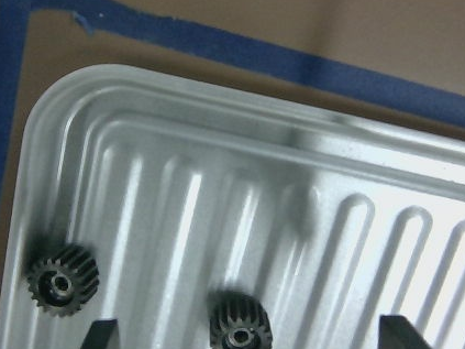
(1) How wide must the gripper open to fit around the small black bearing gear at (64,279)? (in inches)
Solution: The true width of the small black bearing gear at (64,279) is 0.9 inches.
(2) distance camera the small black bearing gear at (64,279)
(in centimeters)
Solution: In camera coordinates, the small black bearing gear at (64,279) has a depth of 17.1 centimeters.
